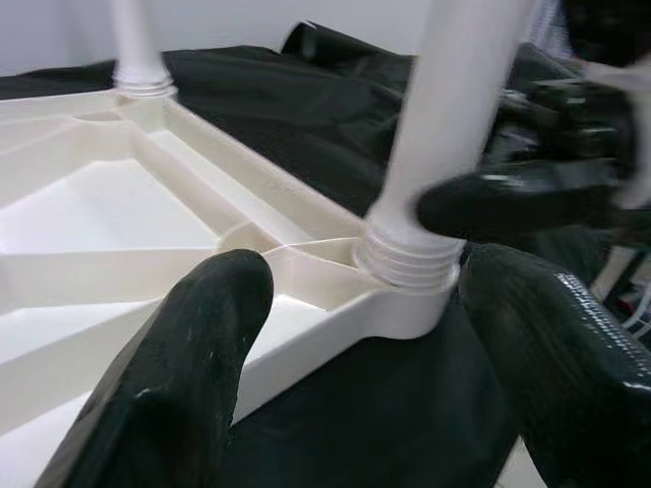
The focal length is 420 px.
Compare the point at (504, 259) with the point at (355, 287): which one is closer to the camera?
the point at (504, 259)
What's the distance to the point at (185, 219) from the camera position?
about 10.4 inches
Determine whether the point at (286, 194) or the point at (542, 400) is closer to the camera.
the point at (542, 400)
Is it the case that the point at (514, 218) is closer to the camera than the point at (571, 449)?
no
How far off is the point at (355, 287) from the point at (514, 218)?
about 3.2 inches
Measure how far the point at (185, 219) and the point at (504, 259) are from each other.
about 8.7 inches
Not the pixel distance, the real one: how far is the point at (542, 400) from the point at (571, 449)?
about 0.3 inches
